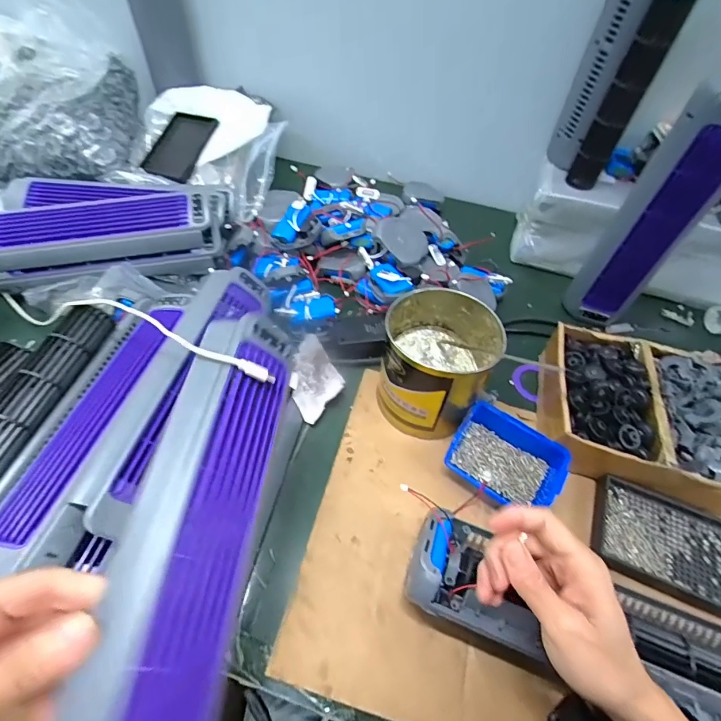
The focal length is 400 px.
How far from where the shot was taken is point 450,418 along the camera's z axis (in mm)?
447

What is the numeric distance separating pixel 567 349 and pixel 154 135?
0.734 meters

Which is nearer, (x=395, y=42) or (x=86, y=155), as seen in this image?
(x=86, y=155)

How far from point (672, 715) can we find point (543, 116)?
71.9 cm

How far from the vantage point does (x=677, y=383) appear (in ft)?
1.457

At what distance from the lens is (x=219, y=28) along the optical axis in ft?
2.524

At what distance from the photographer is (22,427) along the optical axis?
35.4cm

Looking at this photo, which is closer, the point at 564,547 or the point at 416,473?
the point at 564,547

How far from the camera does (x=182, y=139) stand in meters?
0.676

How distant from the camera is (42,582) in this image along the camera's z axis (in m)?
0.202

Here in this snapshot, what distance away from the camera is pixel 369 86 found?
0.809 meters

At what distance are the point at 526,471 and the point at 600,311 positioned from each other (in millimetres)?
292

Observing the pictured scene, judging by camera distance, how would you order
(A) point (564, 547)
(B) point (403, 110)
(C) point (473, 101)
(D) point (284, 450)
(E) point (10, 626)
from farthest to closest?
(B) point (403, 110), (C) point (473, 101), (D) point (284, 450), (A) point (564, 547), (E) point (10, 626)

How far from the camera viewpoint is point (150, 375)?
382 millimetres

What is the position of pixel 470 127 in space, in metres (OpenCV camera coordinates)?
(0.202, -0.427, 0.735)

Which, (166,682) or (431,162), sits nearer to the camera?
(166,682)

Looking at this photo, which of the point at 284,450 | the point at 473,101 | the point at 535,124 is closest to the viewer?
the point at 284,450

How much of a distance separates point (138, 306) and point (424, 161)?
62.1cm

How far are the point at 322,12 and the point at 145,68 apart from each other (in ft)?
1.140

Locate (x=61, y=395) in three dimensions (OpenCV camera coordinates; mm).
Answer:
(-283, 34, 380)

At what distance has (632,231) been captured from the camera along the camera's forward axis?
49.2cm

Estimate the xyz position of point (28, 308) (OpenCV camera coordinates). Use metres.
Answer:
(-0.442, -0.069, 0.535)

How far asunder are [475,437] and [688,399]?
233 mm
